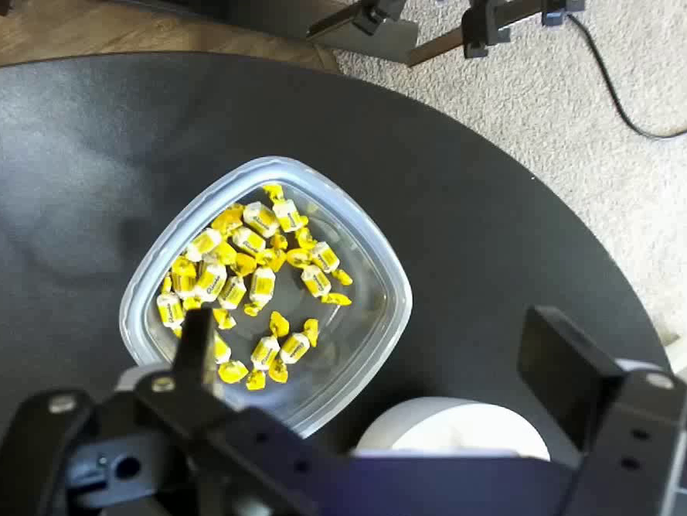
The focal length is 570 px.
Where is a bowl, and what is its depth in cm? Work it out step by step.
Location: (397, 424)
Edge pixels: (369, 425), (536, 428)
Size in pixels = sqrt((536 - 369)^2 + (428 - 425)^2) = 167 px
True size ≈ 12.3 cm
Distance = focal length * true size / size in pixels = 570 * 12.3 / 167 = 42.0 cm
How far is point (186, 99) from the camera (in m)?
0.39
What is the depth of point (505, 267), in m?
0.47
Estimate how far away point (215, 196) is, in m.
0.36
